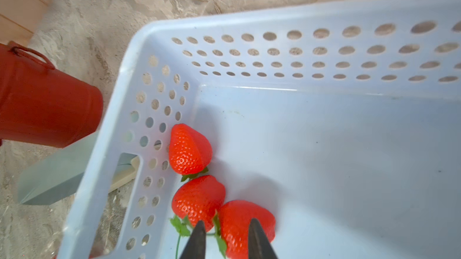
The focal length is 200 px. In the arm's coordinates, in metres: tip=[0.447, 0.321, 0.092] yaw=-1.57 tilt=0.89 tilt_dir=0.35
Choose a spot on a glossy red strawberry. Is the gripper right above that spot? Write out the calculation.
Glossy red strawberry: at (197, 201)
Spot straight below the gripper: (265, 217)
Gap right in the picture ≈ -0.042 m
Gap up in the picture ≈ 0.012 m
Picture right, in the arm's axes = (cos(yaw), sin(yaw)) = (cos(-1.57), sin(-1.57)) = (0.001, -1.000)
Picture up, in the arm's axes = (-sin(yaw), cos(yaw)) = (1.000, 0.001)
Move = gap right * picture right + gap up * picture up = -0.042 * (0.001, -1.000) + 0.012 * (1.000, 0.001) = (0.012, 0.042) m
Goal = tip + move = (0.447, 0.321) + (0.012, 0.042) = (0.459, 0.363) m
Length of the move = sqrt(0.012^2 + 0.042^2) = 0.044 m
Lined up (within 0.02 m)? 0.044 >= 0.02, so no
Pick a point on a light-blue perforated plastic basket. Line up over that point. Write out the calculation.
Light-blue perforated plastic basket: at (355, 106)
Spot straight below the gripper: (265, 217)
Gap right in the picture ≈ 0.076 m
Gap up in the picture ≈ 0.078 m
Picture right, in the arm's axes = (cos(yaw), sin(yaw)) = (cos(-1.57), sin(-1.57)) = (0.001, -1.000)
Picture up, in the arm's axes = (-sin(yaw), cos(yaw)) = (1.000, 0.001)
Move = gap right * picture right + gap up * picture up = 0.076 * (0.001, -1.000) + 0.078 * (1.000, 0.001) = (0.078, -0.076) m
Goal = tip + move = (0.447, 0.321) + (0.078, -0.076) = (0.525, 0.245) m
Length of the move = sqrt(0.078^2 + (-0.076)^2) = 0.109 m
Lined up before moving (within 0.02 m)? 0.109 >= 0.02, so no
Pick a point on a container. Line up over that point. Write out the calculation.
Container: at (26, 102)
Spot straight below the gripper: (265, 217)
Gap right in the picture ≈ -0.220 m
Gap up in the picture ≈ 0.096 m
Picture right, in the arm's axes = (cos(yaw), sin(yaw)) = (cos(-1.57), sin(-1.57)) = (0.001, -1.000)
Picture up, in the arm's axes = (-sin(yaw), cos(yaw)) = (1.000, 0.001)
Move = gap right * picture right + gap up * picture up = -0.220 * (0.001, -1.000) + 0.096 * (1.000, 0.001) = (0.096, 0.220) m
Goal = tip + move = (0.447, 0.321) + (0.096, 0.220) = (0.543, 0.541) m
Length of the move = sqrt(0.096^2 + 0.220^2) = 0.240 m
Lined up before moving (within 0.02 m)? 0.240 >= 0.02, so no
